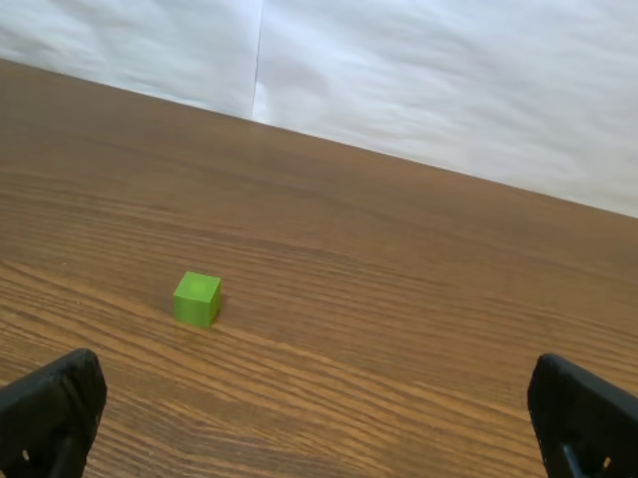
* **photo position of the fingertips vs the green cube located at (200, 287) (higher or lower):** lower
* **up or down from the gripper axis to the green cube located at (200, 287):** down
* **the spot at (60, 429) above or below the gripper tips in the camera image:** below
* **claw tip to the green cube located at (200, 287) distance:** 9.1 in
